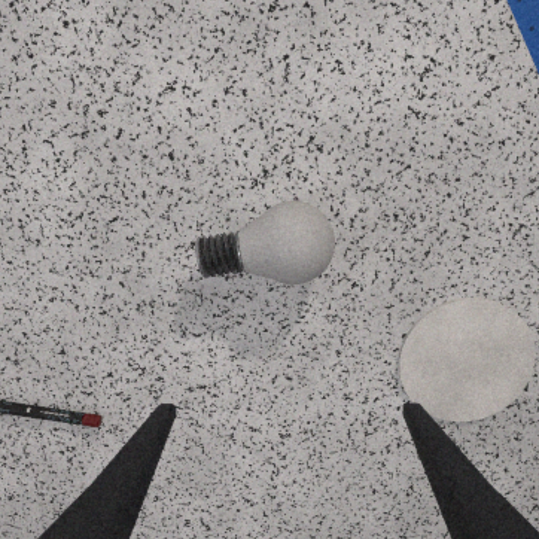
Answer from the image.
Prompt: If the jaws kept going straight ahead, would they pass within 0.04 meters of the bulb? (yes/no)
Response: Yes.

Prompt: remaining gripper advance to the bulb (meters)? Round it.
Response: Around 0.12 meters.

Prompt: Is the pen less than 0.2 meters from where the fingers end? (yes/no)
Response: No.

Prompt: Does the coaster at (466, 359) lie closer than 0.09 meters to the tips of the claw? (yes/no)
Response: No.

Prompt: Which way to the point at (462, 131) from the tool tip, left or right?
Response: Right.

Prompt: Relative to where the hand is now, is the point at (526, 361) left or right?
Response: Right.

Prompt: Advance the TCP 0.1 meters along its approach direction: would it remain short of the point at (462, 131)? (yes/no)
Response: Yes.

